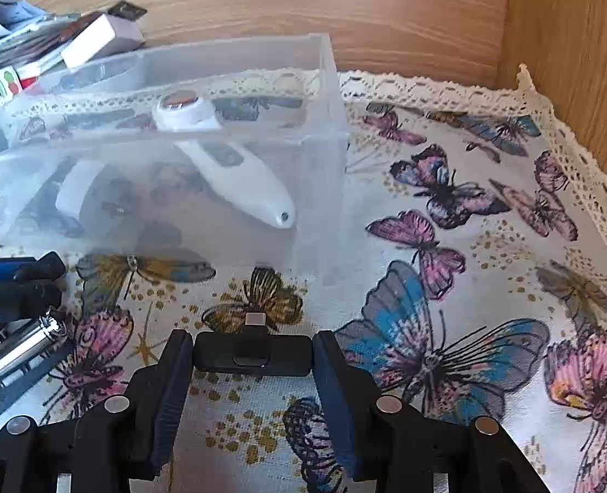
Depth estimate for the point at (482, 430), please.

67 mm

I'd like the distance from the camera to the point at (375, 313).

143 mm

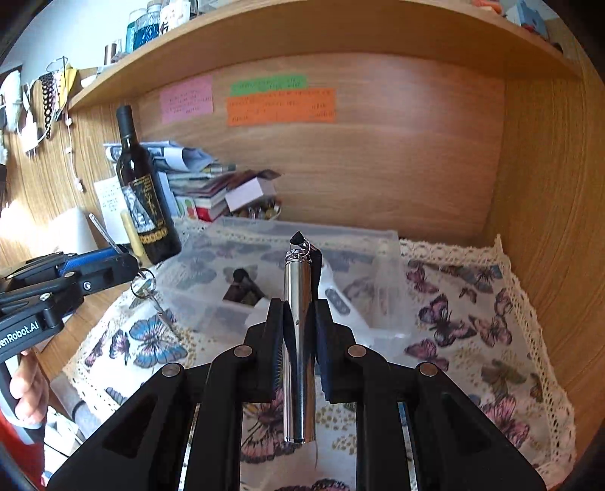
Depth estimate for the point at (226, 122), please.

393 mm

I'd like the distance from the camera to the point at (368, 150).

359 mm

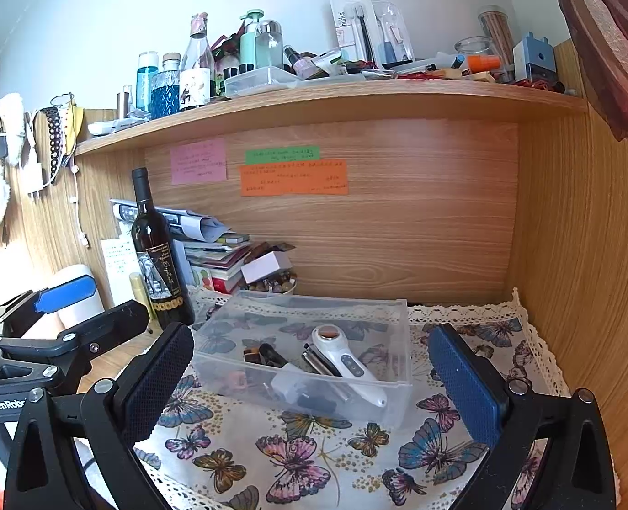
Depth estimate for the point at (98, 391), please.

56 mm

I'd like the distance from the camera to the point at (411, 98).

243 mm

